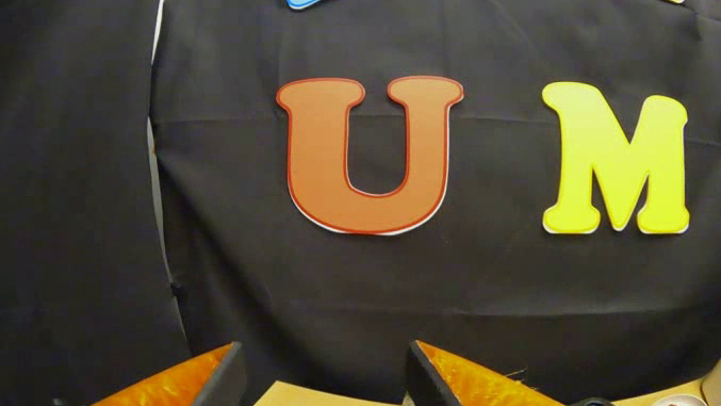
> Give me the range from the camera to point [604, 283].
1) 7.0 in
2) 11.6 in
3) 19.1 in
3)
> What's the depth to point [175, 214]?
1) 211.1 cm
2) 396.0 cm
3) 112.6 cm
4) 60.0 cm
4)
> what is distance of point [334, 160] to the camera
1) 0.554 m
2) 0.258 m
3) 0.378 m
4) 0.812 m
1)
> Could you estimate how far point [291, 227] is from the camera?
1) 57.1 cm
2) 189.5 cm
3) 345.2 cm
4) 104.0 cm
1)
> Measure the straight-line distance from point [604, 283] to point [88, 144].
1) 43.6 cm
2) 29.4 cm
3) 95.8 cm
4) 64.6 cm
3)
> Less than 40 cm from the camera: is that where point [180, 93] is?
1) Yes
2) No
2)
